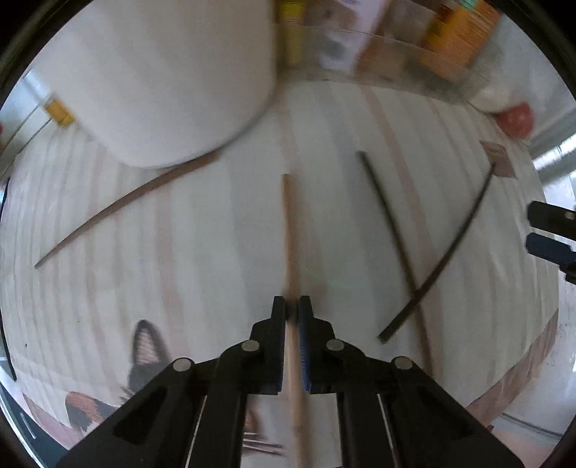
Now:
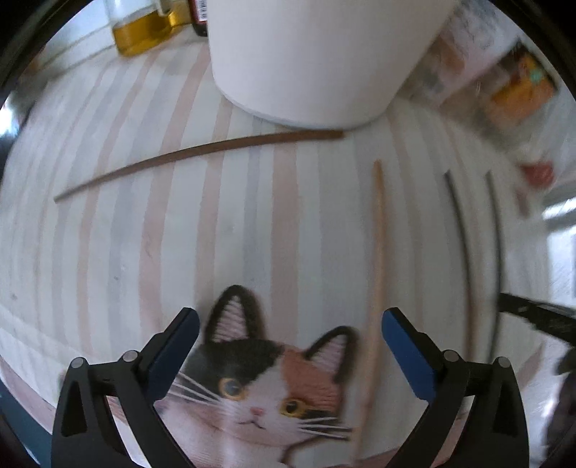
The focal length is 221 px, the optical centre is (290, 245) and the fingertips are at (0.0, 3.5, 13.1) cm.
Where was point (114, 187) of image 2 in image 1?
[66, 251]
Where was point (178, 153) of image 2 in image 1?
[97, 216]
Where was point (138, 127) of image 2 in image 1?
[73, 196]
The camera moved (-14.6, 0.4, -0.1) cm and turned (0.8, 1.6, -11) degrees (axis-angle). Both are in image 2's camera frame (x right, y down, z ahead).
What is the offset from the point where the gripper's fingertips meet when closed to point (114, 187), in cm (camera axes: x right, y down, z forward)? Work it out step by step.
In image 1: (66, 251)
Lens distortion: too large to triangulate
Depth by eye ≈ 11.4 cm
Right of the camera ≈ -12.3 cm
Down from the camera ≈ -4.1 cm
From the fingertips = (right, down, depth) - fingertips = (-12.3, -4.1, 11.4) - (0.0, 3.5, 13.1) = (-12.3, -7.6, -1.7) cm
Between the fingers? no
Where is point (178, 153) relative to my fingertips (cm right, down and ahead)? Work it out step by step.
In image 1: (97, 216)
Lens distortion: too large to triangulate
Depth by eye ≈ 12.4 cm
Right of the camera ≈ -7.5 cm
Down from the camera ≈ -6.1 cm
From the fingertips = (right, down, depth) - fingertips = (-7.5, -6.1, 12.4) - (0.0, 3.5, 13.1) = (-7.5, -9.6, -0.7) cm
Between the fingers? no
